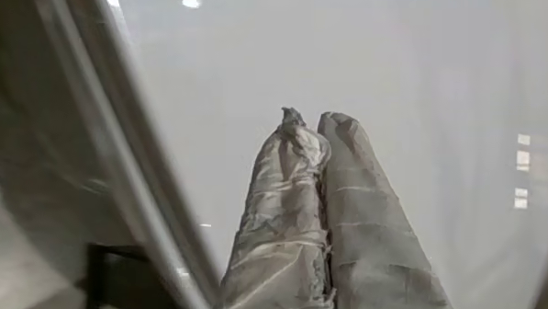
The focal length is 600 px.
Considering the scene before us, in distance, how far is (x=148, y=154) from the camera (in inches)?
11.85

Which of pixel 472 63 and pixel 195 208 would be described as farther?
pixel 472 63

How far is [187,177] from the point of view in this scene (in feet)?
1.005

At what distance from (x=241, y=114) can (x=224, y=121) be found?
1.2 centimetres

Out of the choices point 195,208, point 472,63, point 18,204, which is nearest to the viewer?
point 195,208

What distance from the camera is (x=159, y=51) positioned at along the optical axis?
294 mm

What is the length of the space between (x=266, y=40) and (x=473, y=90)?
0.625 feet

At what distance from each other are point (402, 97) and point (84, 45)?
212 mm

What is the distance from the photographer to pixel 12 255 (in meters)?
0.700

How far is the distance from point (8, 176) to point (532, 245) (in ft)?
1.838

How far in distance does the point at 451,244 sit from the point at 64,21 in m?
0.315

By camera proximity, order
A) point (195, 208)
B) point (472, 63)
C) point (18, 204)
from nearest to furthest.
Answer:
point (195, 208) → point (472, 63) → point (18, 204)

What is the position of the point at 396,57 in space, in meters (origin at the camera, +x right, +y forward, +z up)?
(0.079, 0.393, 0.063)

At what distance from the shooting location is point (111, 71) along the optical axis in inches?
11.24

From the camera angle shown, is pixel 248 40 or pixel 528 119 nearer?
pixel 248 40

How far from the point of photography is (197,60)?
307mm

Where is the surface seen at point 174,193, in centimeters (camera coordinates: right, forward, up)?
(-5.1, 30.5, -2.0)

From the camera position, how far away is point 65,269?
28.92 inches

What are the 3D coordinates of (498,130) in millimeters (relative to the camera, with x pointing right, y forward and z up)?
(175, 473, 19)

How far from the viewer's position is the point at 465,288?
1.488ft

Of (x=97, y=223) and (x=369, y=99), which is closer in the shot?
(x=369, y=99)

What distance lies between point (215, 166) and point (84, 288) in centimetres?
50.8

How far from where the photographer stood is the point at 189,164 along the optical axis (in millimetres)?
308
